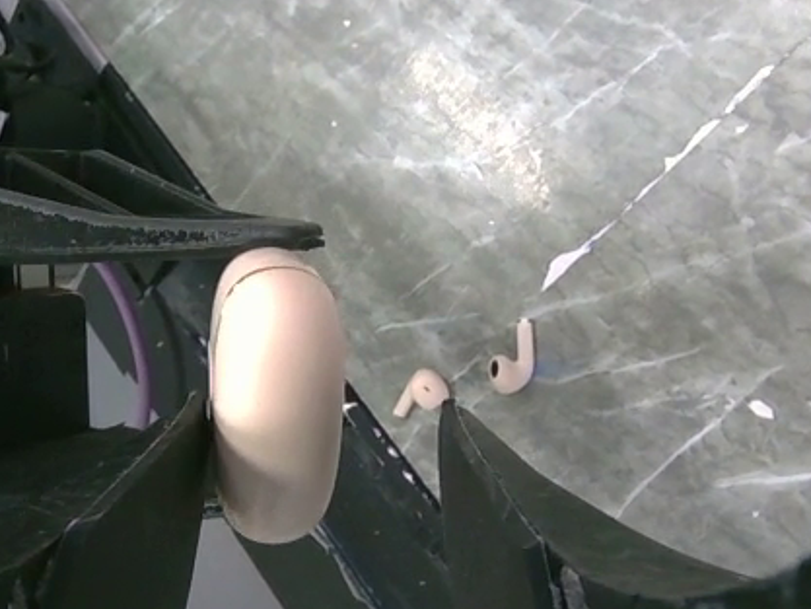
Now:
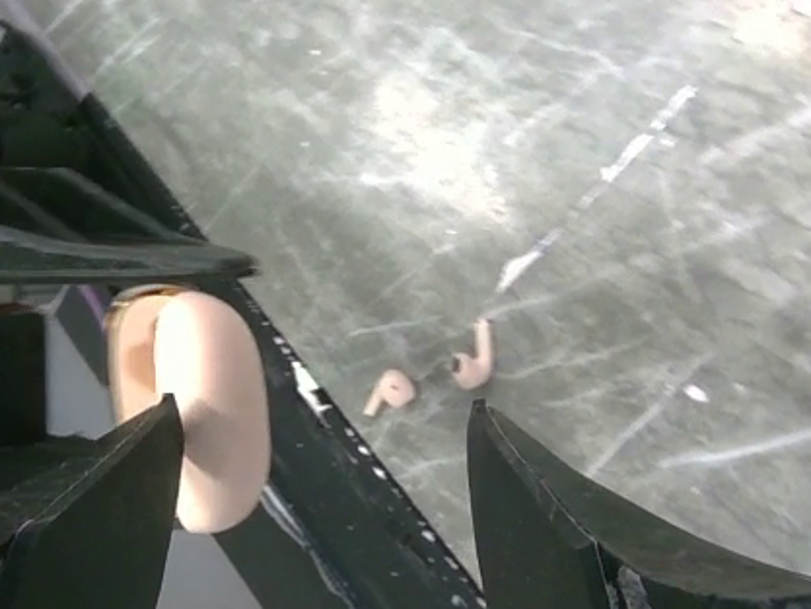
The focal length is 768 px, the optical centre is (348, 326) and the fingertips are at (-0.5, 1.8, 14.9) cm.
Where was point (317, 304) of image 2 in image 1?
[345, 296]
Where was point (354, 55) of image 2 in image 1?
[389, 26]
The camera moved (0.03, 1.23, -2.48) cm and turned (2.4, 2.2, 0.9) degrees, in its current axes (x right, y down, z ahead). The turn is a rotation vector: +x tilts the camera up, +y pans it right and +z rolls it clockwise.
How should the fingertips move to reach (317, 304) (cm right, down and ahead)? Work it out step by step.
In image 1: (345, 296)
Lens distortion: small
With the camera's turn undone = (345, 296) rotated by (-2.4, -2.2, -0.9) degrees = (315, 328)
Parallax in y = 328 - 304 = 24 px
Pixels from centre = 328 - 326 = 2 px
Depth = (focal length × move down - pixels from centre × move ahead) / parallax = (768 × 1.23 - 2 × (-2.48)) / 24 = (944.64 - (-4.96)) / 24 = 949.6 / 24 = 39.6 cm
Right of the camera = (x - centre x) × depth / focal length = (317 - 348) × 39.6 / 768 = -1.6 cm
Down from the camera = (y - centre y) × depth / focal length = (304 - 326) × 39.6 / 768 = -1.1 cm
From the fingertips = (right, down, depth) - fingertips = (-1.6, -1.1, 39.6) - (-0.5, 1.8, 14.9) = (-1.1, -2.9, 24.7) cm
Would closing now pinch that exact spot? no
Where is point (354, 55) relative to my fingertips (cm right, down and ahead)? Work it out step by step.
In image 1: (389, 26)
Lens distortion: small
With the camera's turn undone = (389, 26) rotated by (-2.4, -2.2, -0.9) degrees = (355, 62)
Parallax in y = 62 - 55 = 7 px, too small to triangulate
Estimated depth ≈ 36.3 cm
Right of the camera = (x - centre x) × depth / focal length = (354 - 348) × 36.3 / 768 = 0.3 cm
Down from the camera = (y - centre y) × depth / focal length = (55 - 326) × 36.3 / 768 = -12.8 cm
From the fingertips = (right, down, depth) - fingertips = (0.3, -12.8, 36.3) - (-0.5, 1.8, 14.9) = (0.8, -14.6, 21.4) cm
Would closing now pinch that exact spot? no
